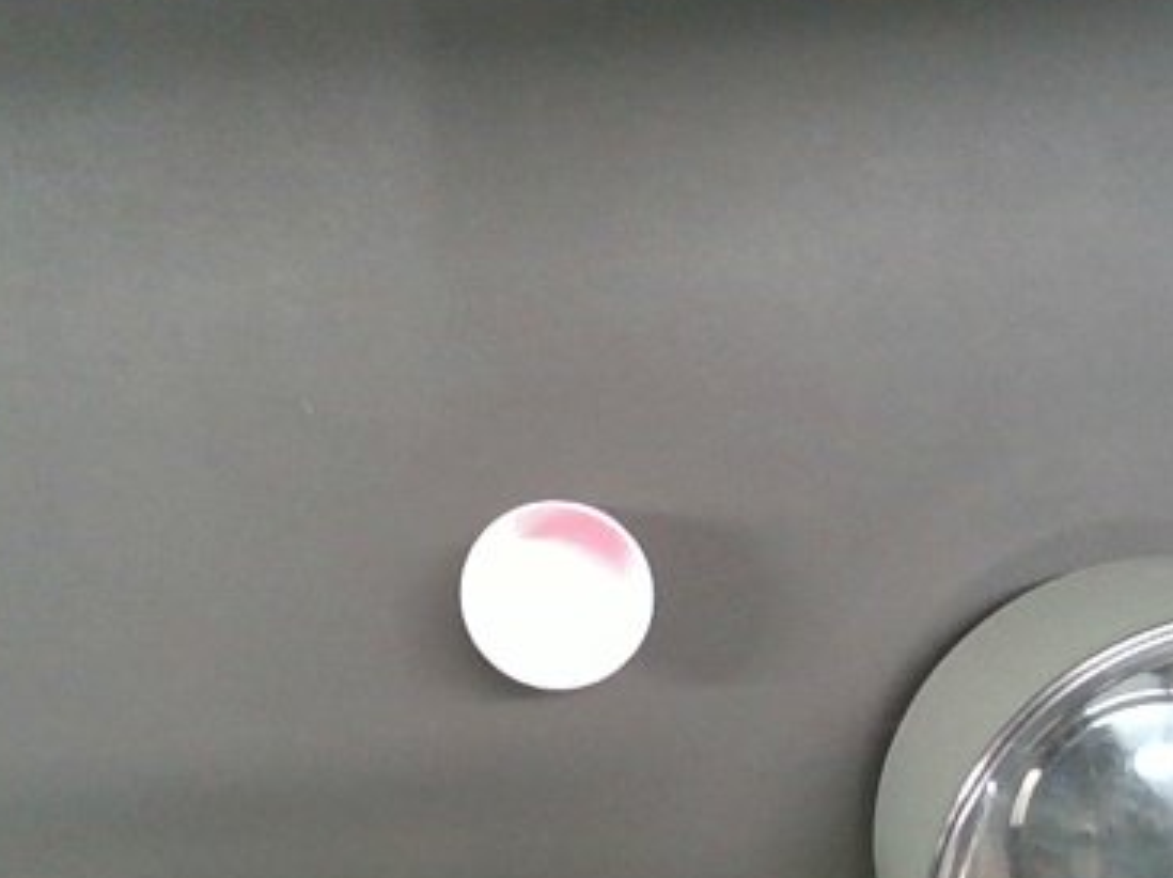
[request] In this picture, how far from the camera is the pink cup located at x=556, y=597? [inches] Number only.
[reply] 20.9
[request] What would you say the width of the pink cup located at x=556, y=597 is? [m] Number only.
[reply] 0.081
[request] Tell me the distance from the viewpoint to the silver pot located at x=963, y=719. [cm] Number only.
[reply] 49.7
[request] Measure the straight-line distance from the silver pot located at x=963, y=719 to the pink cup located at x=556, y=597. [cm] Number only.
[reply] 17.5
